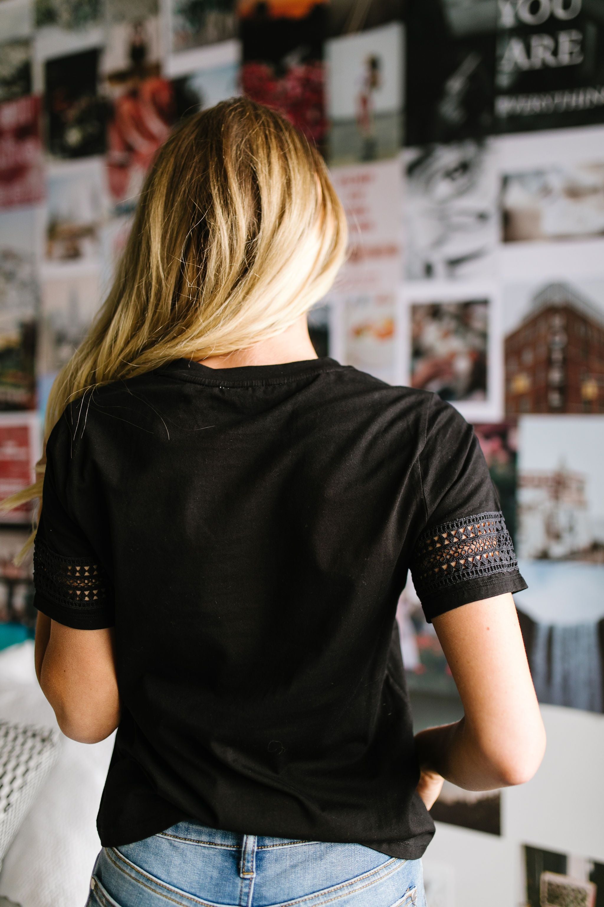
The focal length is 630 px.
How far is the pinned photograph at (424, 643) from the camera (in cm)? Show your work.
Edge pixels: (409, 571), (456, 698)
Actual span ≈ 32.8 cm
Span in the image = √((456 - 409)² + (698 - 571)²) = 135 px
Distance = focal length · actual span / span in the image = 630 · 32.8 / 135 = 153.1 cm
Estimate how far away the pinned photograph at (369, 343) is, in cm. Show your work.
Edge pixels: (385, 293), (385, 381)
Actual span ≈ 21.7 cm
Span in the image = 381 - 293 = 88 px
Distance = focal length · actual span / span in the image = 630 · 21.7 / 88 = 155.4 cm
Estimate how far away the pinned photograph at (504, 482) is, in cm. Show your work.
Edge pixels: (501, 422), (513, 542)
Actual span ≈ 27.4 cm
Span in the image = √((513 - 501)² + (542 - 422)²) = 121 px
Distance = focal length · actual span / span in the image = 630 · 27.4 / 121 = 142.7 cm
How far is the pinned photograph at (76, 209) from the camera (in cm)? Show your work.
Edge pixels: (76, 160), (75, 261)
Actual span ≈ 30.1 cm
Span in the image = √((76 - 75)² + (261 - 160)²) = 101 px
Distance = focal length · actual span / span in the image = 630 · 30.1 / 101 = 187.8 cm
